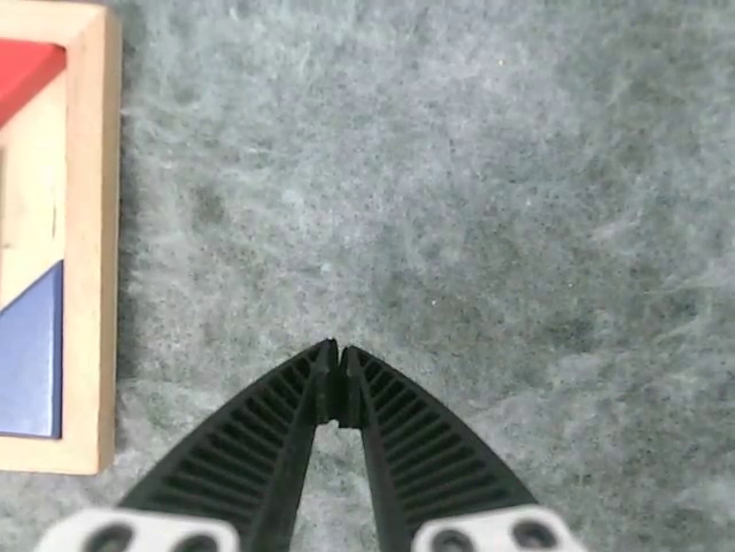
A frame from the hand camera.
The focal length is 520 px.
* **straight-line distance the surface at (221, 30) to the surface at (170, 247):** 6 cm
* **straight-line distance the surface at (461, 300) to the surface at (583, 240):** 4 cm
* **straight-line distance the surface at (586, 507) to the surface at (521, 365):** 5 cm
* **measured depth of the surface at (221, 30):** 14 cm
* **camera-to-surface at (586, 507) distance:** 15 cm
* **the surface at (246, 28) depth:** 14 cm
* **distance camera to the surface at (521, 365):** 15 cm
